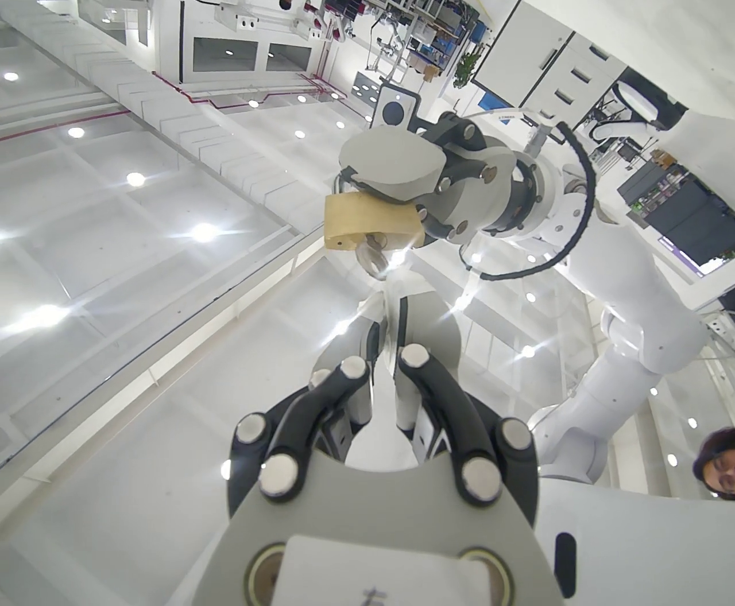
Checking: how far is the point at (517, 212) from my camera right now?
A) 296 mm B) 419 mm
A
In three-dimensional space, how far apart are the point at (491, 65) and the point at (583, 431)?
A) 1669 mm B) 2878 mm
A
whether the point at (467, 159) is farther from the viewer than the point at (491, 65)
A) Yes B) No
B
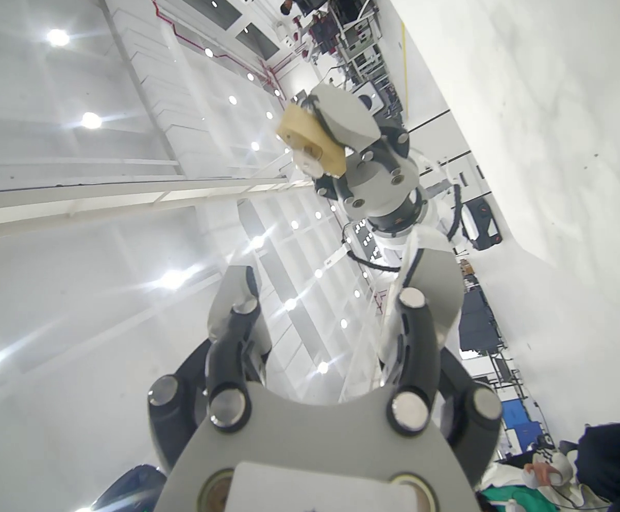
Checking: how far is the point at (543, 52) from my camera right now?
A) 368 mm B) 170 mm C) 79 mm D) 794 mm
B
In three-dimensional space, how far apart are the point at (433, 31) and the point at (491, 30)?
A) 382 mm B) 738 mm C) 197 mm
C
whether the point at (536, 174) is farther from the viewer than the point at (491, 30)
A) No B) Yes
B
